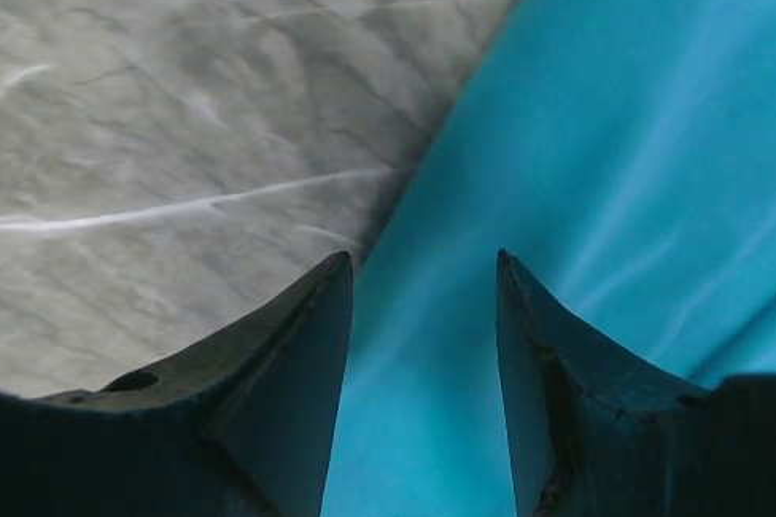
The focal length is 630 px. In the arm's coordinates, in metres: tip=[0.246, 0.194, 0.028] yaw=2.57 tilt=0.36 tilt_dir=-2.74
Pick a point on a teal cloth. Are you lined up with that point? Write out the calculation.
Teal cloth: at (694, 129)
Going straight down, the gripper lands at: (411, 228)
Error right in the picture ~ 0.076 m
Error up in the picture ~ 0.020 m
Picture right, in the arm's axes = (cos(yaw), sin(yaw)) = (cos(2.57), sin(2.57)) = (-0.841, 0.541)
Picture up, in the arm's axes = (-sin(yaw), cos(yaw)) = (-0.541, -0.841)
Move = error right * picture right + error up * picture up = 0.076 * (-0.841, 0.541) + 0.020 * (-0.541, -0.841) = (-0.075, 0.024) m
Target = tip + move = (0.246, 0.194) + (-0.075, 0.024) = (0.171, 0.218) m
Length of the move = sqrt((-0.075)**2 + 0.024**2) = 0.079 m
Lined up (within 0.02 m)? 0.079 >= 0.02, so no
